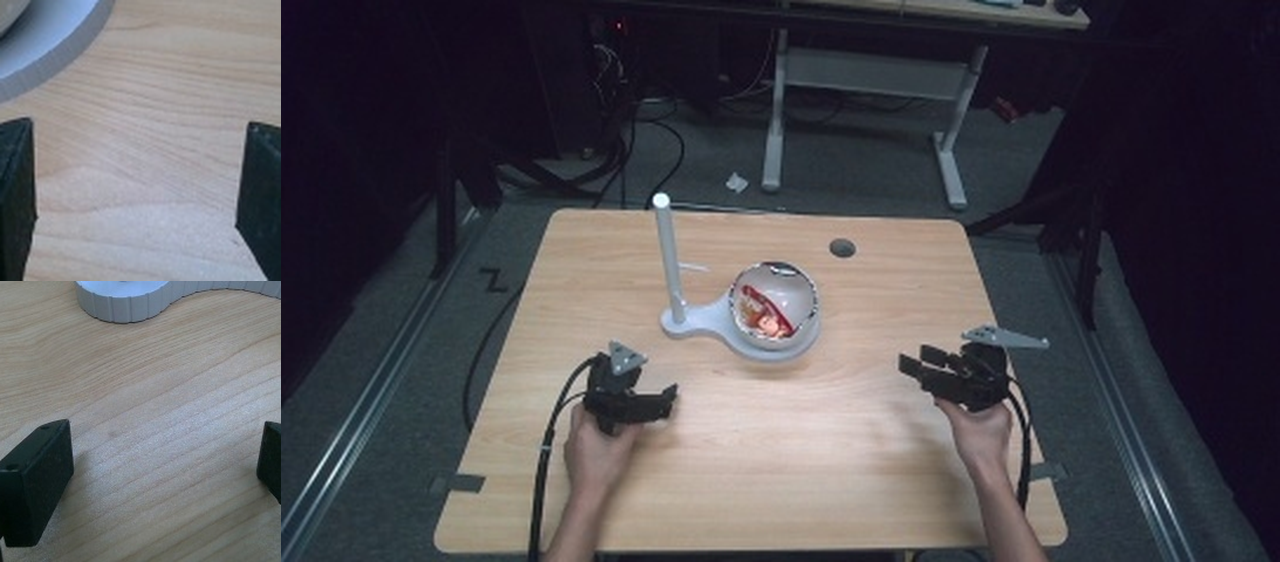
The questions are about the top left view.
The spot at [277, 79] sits 232 millimetres from the camera.
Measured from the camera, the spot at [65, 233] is 204 millimetres away.
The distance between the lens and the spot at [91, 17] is 268 millimetres.
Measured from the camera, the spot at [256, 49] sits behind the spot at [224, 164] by 36 millimetres.
